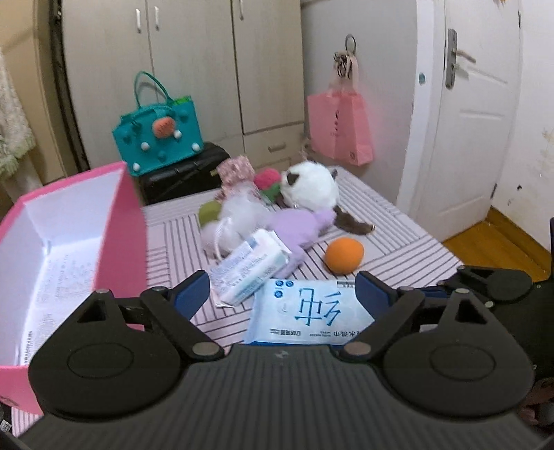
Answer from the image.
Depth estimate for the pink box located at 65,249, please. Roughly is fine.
296 mm
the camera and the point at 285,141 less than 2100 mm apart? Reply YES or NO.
YES
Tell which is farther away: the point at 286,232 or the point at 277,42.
The point at 277,42
